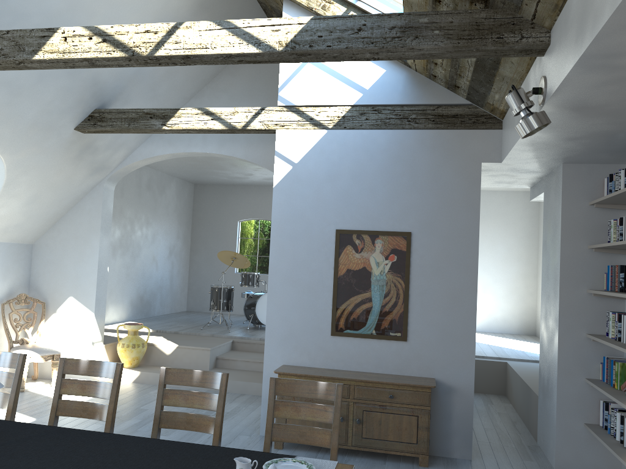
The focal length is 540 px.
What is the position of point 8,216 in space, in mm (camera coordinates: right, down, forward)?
(-3699, -219, 6580)

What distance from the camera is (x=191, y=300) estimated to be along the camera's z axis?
1247cm

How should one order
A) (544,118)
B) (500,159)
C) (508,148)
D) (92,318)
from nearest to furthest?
(544,118), (508,148), (500,159), (92,318)

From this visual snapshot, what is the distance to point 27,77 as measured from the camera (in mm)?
4997

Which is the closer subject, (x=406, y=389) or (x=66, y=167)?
(x=406, y=389)

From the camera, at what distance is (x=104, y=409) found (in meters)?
3.57

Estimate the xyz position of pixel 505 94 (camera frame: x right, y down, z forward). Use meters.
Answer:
(1.61, -1.16, 4.51)

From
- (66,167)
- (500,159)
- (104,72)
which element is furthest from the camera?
(66,167)

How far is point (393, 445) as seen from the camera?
15.8ft

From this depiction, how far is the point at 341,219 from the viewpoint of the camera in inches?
212

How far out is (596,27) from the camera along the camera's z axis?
91.6 inches

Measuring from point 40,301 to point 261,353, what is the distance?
10.5 feet

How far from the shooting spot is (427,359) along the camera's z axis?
5.13 meters

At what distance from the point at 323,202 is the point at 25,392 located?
14.4 feet

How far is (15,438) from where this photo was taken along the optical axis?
282 cm

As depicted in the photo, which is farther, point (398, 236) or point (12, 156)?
point (12, 156)

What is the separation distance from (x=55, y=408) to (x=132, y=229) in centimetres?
675

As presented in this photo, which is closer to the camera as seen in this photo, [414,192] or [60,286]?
[414,192]

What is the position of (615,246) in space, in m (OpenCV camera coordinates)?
(2.44, 0.10, 4.36)

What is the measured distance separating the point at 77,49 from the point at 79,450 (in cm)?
269

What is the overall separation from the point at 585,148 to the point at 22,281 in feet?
22.8

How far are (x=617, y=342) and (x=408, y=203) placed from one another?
212 cm

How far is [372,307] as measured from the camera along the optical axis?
525 centimetres
